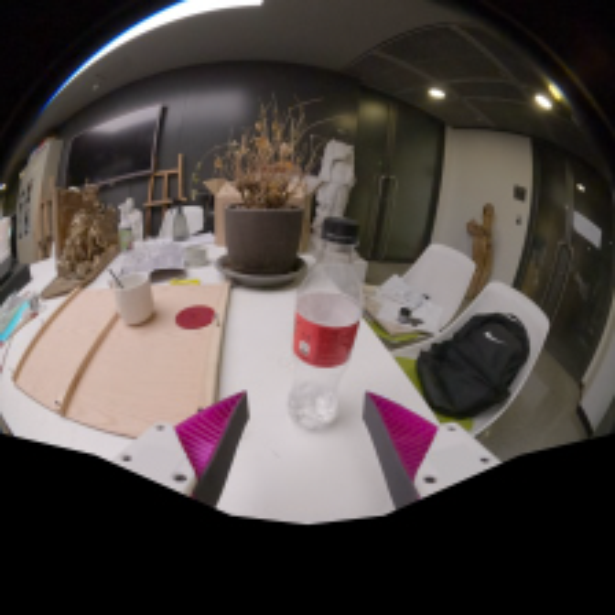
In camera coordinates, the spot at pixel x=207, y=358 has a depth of 36 cm.
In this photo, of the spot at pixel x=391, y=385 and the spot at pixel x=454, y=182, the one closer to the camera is the spot at pixel x=391, y=385.
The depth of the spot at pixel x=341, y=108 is 219 cm.
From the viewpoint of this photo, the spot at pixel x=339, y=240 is 18 cm away.
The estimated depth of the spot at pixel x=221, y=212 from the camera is 87 cm.
